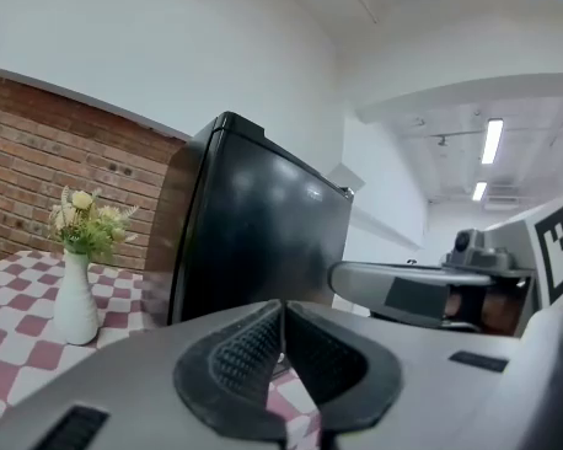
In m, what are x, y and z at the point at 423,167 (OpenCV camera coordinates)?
(3.038, -1.170, 3.271)

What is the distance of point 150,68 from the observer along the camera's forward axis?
1.860 ft

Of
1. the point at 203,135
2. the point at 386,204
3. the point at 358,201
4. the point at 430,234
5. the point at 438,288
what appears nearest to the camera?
the point at 438,288

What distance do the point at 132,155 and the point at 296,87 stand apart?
1.15 metres

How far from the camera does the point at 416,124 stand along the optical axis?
222.7 centimetres

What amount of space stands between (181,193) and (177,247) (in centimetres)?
10.0

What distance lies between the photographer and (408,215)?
307.9cm

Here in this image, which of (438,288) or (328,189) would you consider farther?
(328,189)

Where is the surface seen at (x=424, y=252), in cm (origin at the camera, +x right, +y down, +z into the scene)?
(412.8, 87.1, 459.9)

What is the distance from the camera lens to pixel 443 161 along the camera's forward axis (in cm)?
284.8

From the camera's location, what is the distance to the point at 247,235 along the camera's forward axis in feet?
0.91

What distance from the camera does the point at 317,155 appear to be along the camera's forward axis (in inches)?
51.71

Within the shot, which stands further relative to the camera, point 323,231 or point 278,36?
point 278,36

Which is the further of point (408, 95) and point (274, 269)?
point (408, 95)

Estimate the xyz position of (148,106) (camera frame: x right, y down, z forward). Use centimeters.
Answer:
(-58.4, -50.4, 60.8)

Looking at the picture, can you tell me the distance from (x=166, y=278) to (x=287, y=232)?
217 mm

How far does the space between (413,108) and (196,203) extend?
159.9 cm

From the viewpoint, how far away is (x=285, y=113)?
3.614 feet

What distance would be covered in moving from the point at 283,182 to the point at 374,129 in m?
2.14

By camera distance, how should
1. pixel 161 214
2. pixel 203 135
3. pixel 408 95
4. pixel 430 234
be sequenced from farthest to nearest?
pixel 430 234 > pixel 408 95 > pixel 161 214 > pixel 203 135

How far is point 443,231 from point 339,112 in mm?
5230

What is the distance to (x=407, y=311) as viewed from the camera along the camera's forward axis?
8.9 cm

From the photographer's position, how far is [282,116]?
1.08 m
